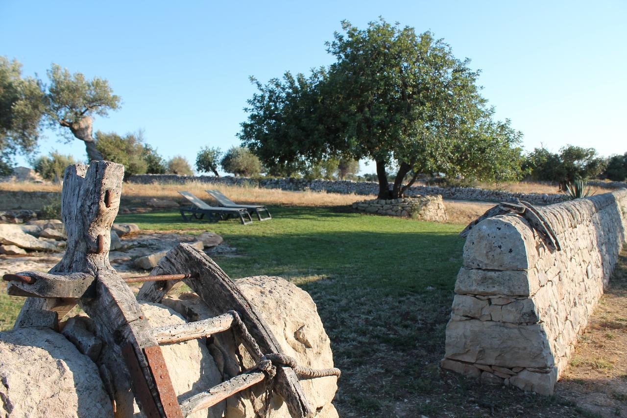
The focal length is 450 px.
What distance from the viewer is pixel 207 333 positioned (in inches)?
82.4

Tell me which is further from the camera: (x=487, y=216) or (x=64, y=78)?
(x=64, y=78)

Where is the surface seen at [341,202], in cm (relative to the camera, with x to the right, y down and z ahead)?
(128, -29, 2067)

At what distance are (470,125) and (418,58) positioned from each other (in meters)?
3.31

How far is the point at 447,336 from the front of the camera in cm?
448

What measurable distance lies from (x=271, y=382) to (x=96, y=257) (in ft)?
3.27

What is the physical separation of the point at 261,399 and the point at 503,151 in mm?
17003

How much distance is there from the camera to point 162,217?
13.9 m

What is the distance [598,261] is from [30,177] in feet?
120

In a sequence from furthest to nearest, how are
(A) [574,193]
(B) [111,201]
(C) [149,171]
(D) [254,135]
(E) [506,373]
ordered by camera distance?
(C) [149,171] > (D) [254,135] > (A) [574,193] > (E) [506,373] > (B) [111,201]

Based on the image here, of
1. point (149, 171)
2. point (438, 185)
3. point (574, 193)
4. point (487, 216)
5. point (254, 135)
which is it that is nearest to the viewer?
point (487, 216)

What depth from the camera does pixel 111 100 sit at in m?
22.6

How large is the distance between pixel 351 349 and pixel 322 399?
216 cm

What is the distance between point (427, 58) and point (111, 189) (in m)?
17.1

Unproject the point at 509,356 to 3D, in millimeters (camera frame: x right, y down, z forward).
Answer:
(1829, 1379, 4176)

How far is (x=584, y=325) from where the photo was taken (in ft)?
19.6

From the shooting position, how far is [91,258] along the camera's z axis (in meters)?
1.99

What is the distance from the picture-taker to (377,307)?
6141 millimetres

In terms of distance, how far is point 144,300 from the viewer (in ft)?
8.61

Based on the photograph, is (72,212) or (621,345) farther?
(621,345)

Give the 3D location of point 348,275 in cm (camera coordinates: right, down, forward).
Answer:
(61, 116, 778)

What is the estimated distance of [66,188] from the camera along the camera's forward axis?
2068 millimetres

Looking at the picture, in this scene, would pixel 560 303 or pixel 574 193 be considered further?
pixel 574 193
